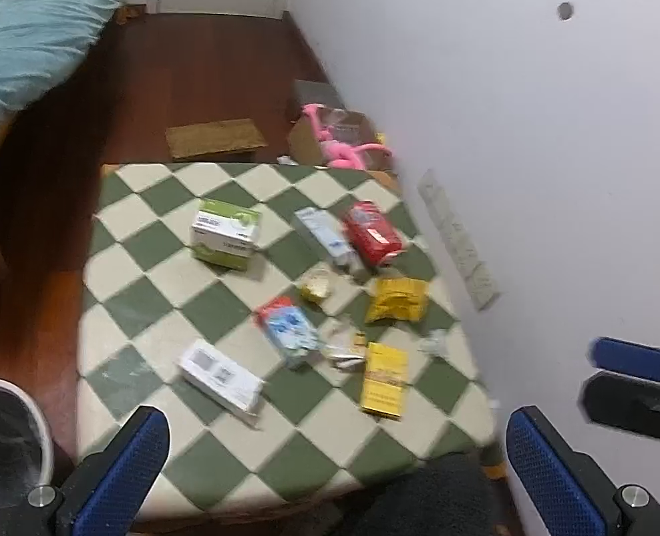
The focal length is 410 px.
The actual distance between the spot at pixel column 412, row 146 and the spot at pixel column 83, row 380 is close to 114.9cm.
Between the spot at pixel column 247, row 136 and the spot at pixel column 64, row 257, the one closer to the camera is the spot at pixel column 64, row 257.
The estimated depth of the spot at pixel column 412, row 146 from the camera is 127.2cm.
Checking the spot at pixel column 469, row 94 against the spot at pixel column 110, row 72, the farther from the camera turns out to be the spot at pixel column 110, row 72.
